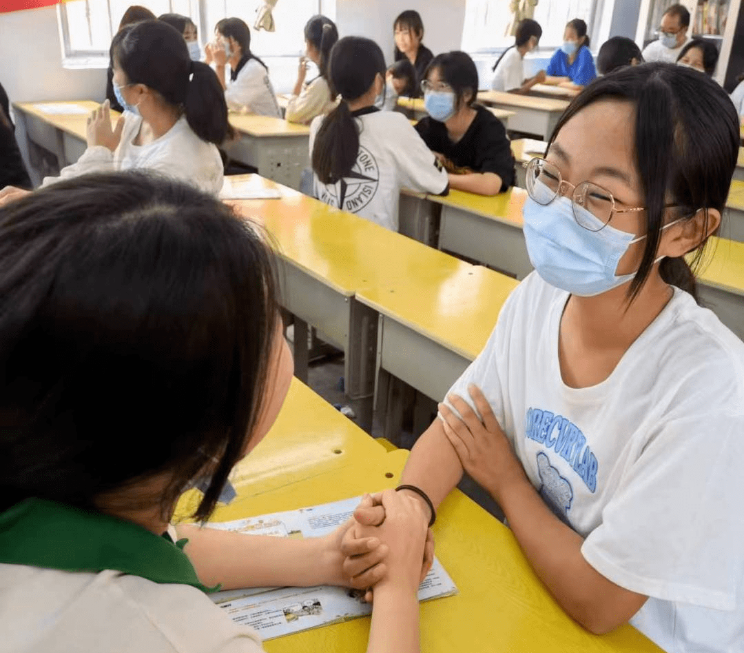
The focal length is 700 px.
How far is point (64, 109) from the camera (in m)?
4.945
